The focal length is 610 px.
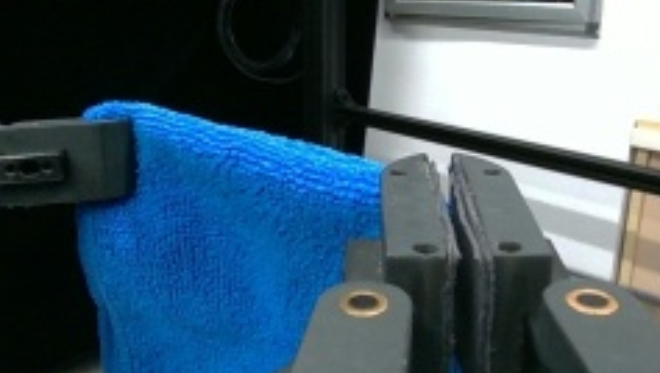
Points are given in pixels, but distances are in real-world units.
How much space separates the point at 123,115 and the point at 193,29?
1.353 metres

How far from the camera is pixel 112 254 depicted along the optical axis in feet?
0.647

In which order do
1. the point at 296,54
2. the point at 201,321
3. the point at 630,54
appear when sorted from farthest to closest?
1. the point at 296,54
2. the point at 630,54
3. the point at 201,321

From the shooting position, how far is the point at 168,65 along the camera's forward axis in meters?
1.451

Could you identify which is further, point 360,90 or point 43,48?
point 360,90

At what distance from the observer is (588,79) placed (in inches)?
52.31

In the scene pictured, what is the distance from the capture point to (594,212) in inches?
54.97

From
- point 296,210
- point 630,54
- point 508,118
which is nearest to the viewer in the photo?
point 296,210

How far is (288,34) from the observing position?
1625mm

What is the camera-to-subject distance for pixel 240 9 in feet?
5.000

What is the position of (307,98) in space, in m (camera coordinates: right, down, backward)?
(-0.053, -0.227, -1.569)

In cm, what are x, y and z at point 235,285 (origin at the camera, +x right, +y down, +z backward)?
(-2.6, 2.8, -17.4)

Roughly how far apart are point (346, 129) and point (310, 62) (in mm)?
202

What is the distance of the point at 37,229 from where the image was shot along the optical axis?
4.770 feet

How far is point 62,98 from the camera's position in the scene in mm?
1314

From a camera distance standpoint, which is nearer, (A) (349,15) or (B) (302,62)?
(A) (349,15)

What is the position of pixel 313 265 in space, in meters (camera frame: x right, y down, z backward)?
(-0.004, 0.020, -0.152)

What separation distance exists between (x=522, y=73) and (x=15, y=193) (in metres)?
1.412

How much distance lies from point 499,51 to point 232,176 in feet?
4.715

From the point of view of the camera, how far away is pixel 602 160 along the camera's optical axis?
1.050m

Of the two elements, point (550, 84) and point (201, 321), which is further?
point (550, 84)

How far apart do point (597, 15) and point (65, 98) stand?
45.54 inches

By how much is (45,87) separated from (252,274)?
1269 millimetres
